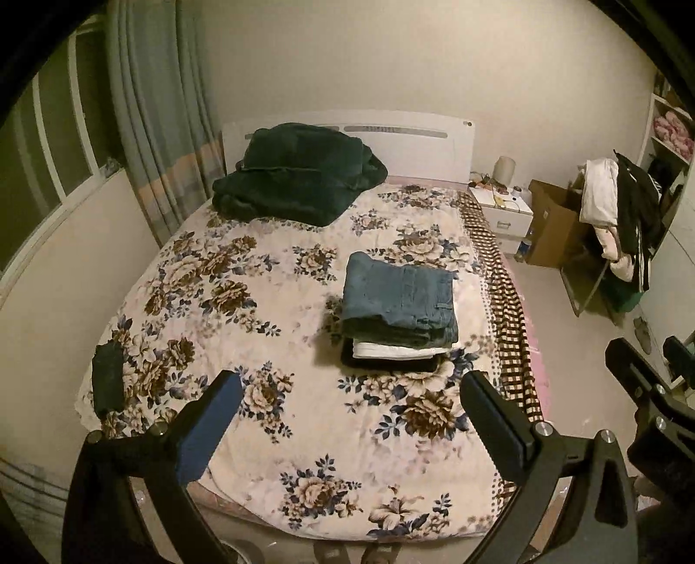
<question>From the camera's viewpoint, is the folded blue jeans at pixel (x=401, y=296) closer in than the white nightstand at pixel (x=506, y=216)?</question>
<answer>yes</answer>
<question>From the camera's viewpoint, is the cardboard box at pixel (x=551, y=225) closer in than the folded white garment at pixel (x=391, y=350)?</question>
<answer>no</answer>
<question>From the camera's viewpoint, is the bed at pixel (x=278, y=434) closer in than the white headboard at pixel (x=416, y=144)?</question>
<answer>yes</answer>
